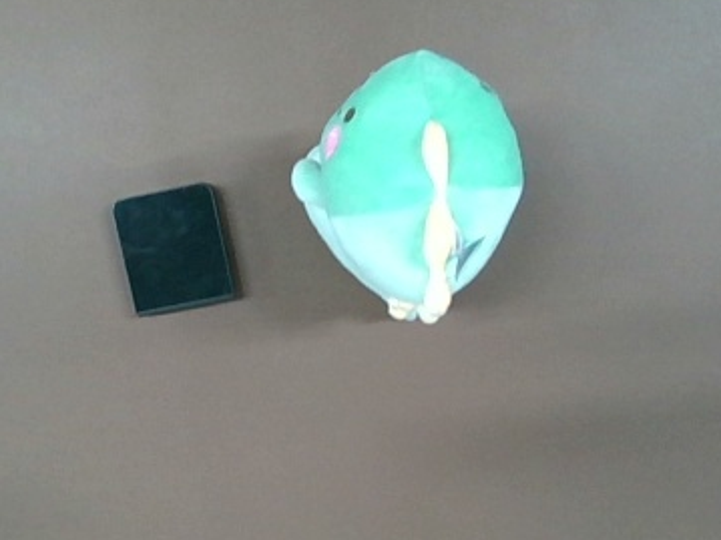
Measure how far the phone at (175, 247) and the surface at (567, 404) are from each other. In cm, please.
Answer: about 30.5 cm
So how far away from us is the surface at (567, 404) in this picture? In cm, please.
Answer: about 57.7 cm
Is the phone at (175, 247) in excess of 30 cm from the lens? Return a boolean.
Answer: true
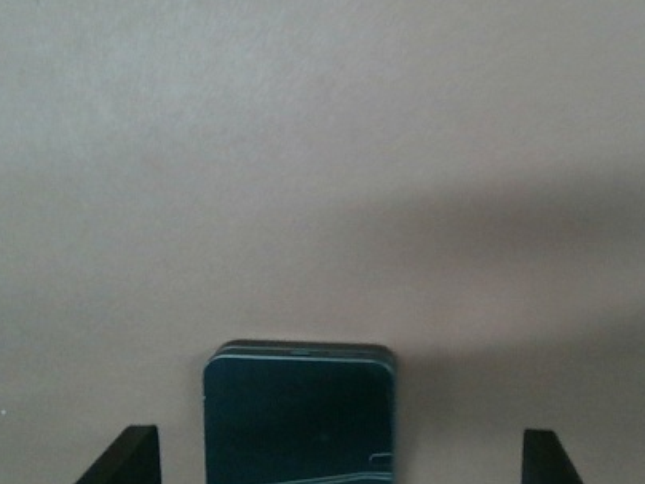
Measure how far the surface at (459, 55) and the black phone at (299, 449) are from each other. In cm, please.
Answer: about 15.7 cm
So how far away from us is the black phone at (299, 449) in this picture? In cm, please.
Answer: about 23.4 cm
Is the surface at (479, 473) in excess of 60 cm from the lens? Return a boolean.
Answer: false
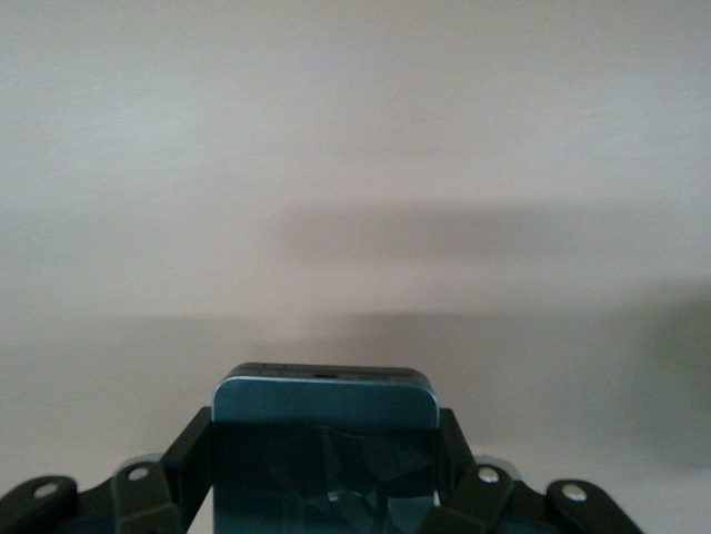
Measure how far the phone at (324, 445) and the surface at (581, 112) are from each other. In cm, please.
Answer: about 22.5 cm
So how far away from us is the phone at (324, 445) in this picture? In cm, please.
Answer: about 13.7 cm
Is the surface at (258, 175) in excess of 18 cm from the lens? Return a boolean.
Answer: true
